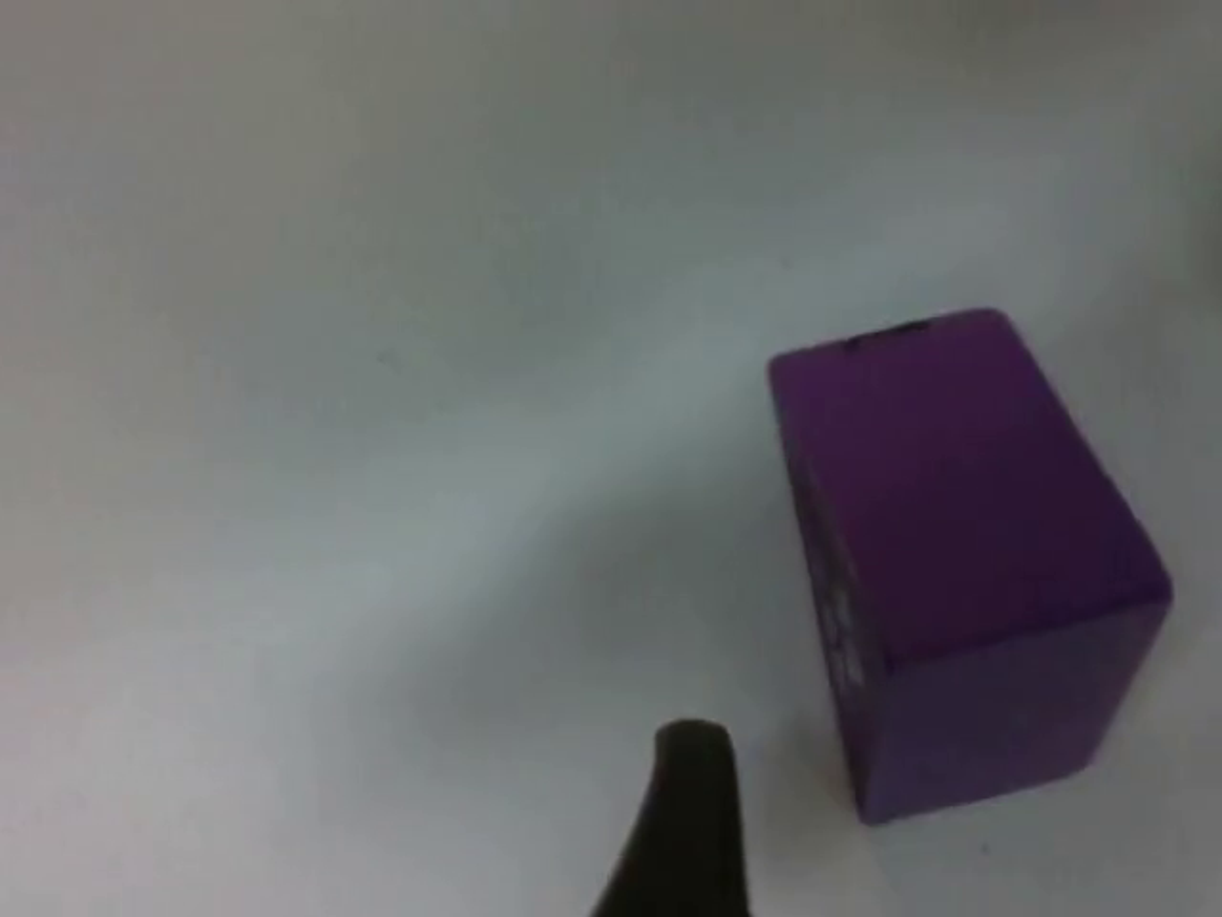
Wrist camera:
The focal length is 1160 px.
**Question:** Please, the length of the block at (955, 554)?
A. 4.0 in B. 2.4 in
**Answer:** B. 2.4 in

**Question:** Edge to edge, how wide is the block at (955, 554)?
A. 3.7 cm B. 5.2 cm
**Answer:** A. 3.7 cm

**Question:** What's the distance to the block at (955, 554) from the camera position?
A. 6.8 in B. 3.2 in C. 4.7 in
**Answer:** C. 4.7 in

